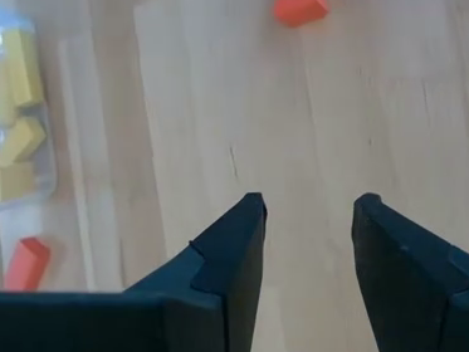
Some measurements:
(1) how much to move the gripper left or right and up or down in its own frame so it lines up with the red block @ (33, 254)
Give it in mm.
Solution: The alignment correction needed for the red block @ (33, 254) in the gripper's frame is 230 millimetres to the left and 169 millimetres down.
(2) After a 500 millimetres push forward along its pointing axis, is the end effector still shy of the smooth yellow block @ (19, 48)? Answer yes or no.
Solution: No
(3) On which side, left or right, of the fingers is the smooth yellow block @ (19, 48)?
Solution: Left, as far as I can tell.
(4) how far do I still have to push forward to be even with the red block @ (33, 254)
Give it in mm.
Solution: I'd say 223 millimetres.
